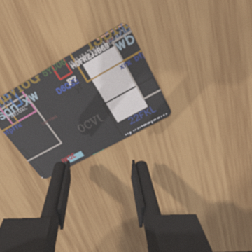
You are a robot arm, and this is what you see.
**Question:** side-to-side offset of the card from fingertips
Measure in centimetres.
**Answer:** left by 0.9 centimetres

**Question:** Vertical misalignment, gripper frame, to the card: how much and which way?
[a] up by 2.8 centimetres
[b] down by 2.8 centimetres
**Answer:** a

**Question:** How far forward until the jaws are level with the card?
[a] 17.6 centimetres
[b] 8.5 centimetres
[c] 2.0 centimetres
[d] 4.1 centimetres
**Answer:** c

